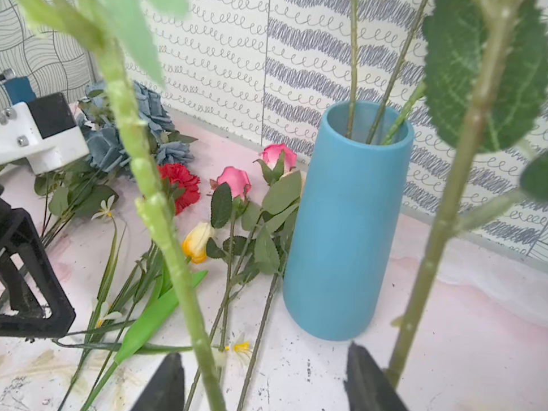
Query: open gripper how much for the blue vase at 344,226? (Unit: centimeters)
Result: Probably around 8 cm.
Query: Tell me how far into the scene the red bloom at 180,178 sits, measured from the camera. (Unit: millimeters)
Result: 486 mm, roughly.
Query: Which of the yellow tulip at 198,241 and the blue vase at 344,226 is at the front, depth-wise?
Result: Going with the blue vase.
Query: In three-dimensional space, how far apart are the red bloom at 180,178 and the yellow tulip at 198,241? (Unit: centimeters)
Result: 9 cm
